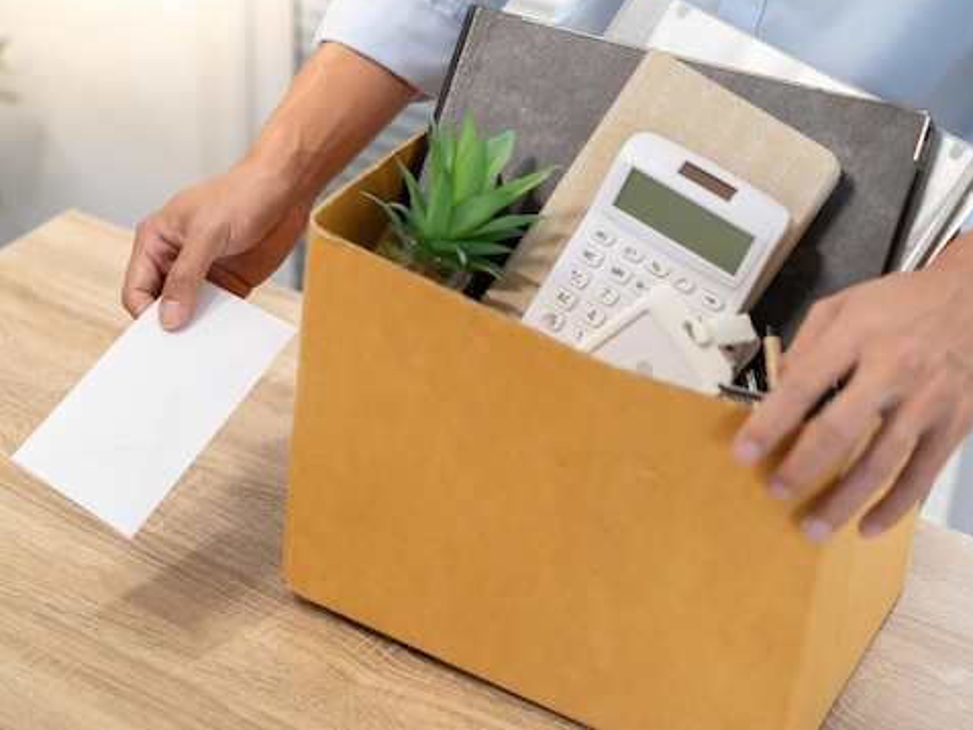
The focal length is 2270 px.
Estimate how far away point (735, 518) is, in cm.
123.7
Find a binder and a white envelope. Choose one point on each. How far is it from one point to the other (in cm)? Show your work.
Binder: pixel (600, 68), depth ≈ 140.9 cm
White envelope: pixel (151, 406), depth ≈ 139.0 cm
Difference in the image plane ≈ 34.7 cm
Depth difference = 140.9 - 139.0 = 1.9 cm
Distance = √(difference in the image plane² + depth difference²) = √(34.7² + 1.9²) = 34.8 cm
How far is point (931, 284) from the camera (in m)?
1.24
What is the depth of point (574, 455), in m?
1.26
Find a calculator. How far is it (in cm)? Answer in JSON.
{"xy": [659, 241], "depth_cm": 134.6}
